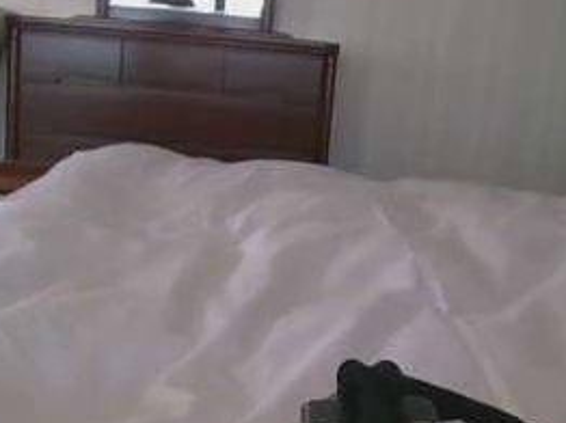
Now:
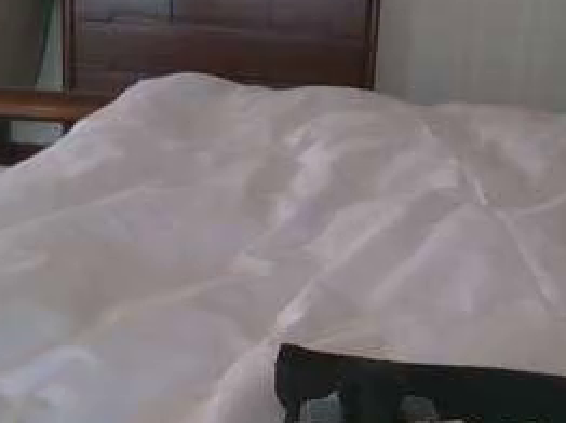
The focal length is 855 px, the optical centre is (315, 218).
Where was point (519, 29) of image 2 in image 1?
[475, 97]
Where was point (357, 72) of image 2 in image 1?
[312, 139]
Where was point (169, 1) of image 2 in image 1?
[119, 63]
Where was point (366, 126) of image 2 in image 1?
[315, 208]
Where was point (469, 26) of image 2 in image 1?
[426, 94]
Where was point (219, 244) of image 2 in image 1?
[132, 368]
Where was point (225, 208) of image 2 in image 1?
[146, 317]
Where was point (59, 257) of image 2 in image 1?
out of view
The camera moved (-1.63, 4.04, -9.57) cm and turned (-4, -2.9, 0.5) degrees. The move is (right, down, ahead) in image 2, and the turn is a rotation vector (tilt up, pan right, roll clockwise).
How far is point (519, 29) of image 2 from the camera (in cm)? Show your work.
Same point in image 1: (475, 97)
Lens distortion: small
With the camera's turn undone = (475, 97) rotated by (4, 2.9, -0.5) degrees = (521, 32)
Disparity in y = 32 - 29 = 3 px, too small to triangulate
Depth by eye ≈ 363.9 cm
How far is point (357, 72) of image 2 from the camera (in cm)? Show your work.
Same point in image 1: (312, 139)
Lens distortion: small
With the camera's turn undone = (312, 139) rotated by (4, 2.9, -0.5) degrees = (355, 78)
Disparity in y = 78 - 72 = 6 px, too small to triangulate
Depth by eye ≈ 317.1 cm
